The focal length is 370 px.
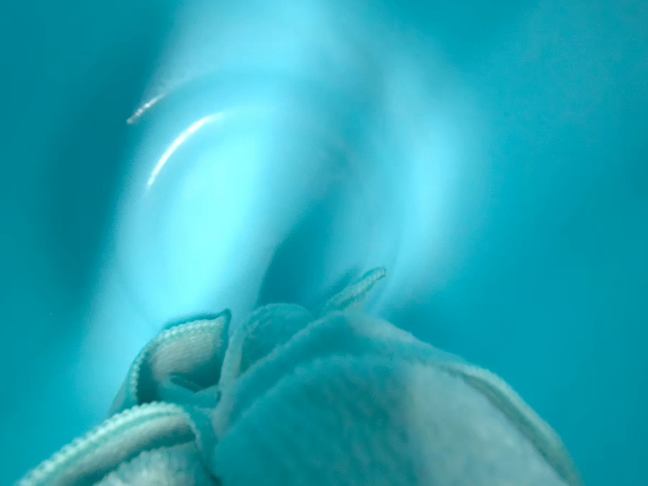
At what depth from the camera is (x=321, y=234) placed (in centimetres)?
15.5

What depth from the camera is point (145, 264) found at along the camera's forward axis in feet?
0.478

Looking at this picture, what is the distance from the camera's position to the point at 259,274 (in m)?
0.154

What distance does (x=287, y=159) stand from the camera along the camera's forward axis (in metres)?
0.142

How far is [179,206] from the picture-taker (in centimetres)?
14.2

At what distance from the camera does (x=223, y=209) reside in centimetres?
14.4

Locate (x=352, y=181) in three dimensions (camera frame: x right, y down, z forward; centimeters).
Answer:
(1.2, -2.3, 14.9)

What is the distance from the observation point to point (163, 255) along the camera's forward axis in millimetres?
147

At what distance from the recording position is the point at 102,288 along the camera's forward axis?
14.0 cm

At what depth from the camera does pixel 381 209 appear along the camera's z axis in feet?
0.501

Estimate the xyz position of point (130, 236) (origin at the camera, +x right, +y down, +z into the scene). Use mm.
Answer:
(-74, -2, 140)

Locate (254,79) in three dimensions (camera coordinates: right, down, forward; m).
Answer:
(-0.024, -0.052, 0.128)
